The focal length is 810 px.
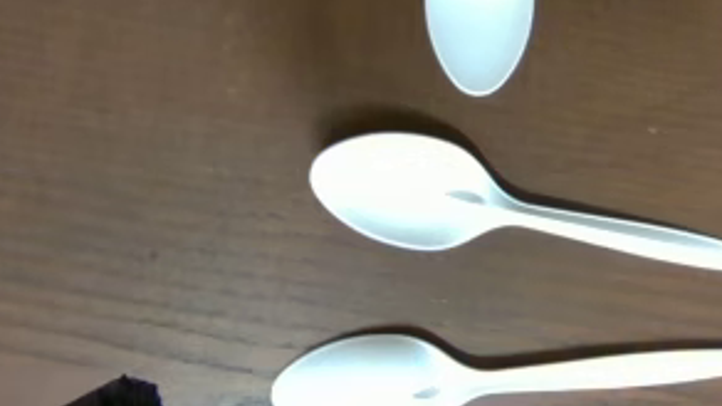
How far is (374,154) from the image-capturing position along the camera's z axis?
0.882ft

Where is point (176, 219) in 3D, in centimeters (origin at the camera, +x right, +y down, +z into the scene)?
(-5.8, 0.5, 28.1)

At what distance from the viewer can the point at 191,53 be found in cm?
27.7

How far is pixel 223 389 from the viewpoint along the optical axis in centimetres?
28.6

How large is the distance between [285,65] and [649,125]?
0.425 feet

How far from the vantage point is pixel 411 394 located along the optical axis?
281mm

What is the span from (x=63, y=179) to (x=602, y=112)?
18.0 centimetres

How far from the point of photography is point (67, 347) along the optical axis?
0.28 m

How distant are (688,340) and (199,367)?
0.17 meters

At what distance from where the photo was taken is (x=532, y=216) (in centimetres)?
27.8

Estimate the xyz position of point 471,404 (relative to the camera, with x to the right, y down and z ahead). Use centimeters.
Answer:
(3.9, 7.1, 28.6)

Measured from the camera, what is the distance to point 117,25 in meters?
0.28

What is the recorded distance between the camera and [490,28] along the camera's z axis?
26.9cm

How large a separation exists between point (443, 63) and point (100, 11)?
0.11m

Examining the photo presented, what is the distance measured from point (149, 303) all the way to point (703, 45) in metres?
0.21

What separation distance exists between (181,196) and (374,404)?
9.4 centimetres

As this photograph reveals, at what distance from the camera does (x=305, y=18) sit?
0.905 feet

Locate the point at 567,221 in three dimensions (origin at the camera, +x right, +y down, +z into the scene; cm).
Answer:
(7.3, 0.7, 27.9)
